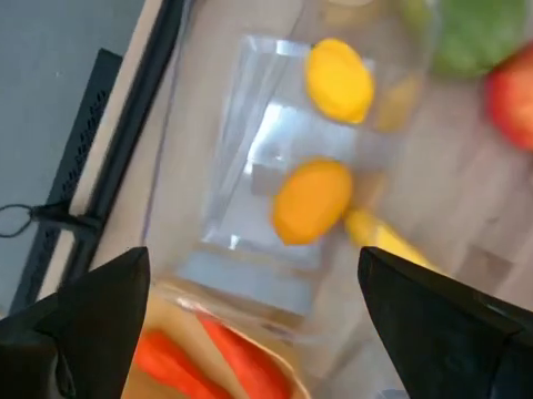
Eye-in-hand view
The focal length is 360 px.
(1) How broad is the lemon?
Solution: 5.8 cm
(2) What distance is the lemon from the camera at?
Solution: 27.7 cm
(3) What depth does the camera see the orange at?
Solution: 28.4 cm
